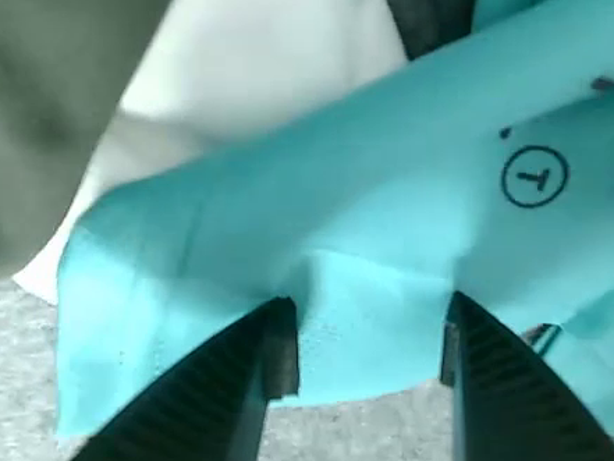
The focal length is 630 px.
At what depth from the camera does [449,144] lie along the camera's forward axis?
117 mm

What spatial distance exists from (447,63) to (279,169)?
3.8 cm

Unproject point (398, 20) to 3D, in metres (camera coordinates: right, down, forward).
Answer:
(0.017, -0.039, 0.115)

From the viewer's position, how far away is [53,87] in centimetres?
11.6

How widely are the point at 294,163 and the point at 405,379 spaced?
0.064 metres

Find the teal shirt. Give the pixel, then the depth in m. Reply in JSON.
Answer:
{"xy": [449, 198], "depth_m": 0.128}

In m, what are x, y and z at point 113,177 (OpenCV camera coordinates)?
(-0.040, -0.011, 0.130)

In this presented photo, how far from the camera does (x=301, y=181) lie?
12.3 cm

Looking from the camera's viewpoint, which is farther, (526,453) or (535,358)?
(535,358)

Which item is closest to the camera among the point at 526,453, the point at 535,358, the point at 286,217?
the point at 526,453

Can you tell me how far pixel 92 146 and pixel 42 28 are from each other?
2.5cm

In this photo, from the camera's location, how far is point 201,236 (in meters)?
0.131

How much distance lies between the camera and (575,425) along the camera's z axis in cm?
9.0

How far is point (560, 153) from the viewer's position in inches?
4.91

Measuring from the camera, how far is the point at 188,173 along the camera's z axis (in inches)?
5.04

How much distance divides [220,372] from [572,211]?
80 mm

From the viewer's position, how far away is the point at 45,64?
11.3cm

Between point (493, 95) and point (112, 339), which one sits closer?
point (493, 95)
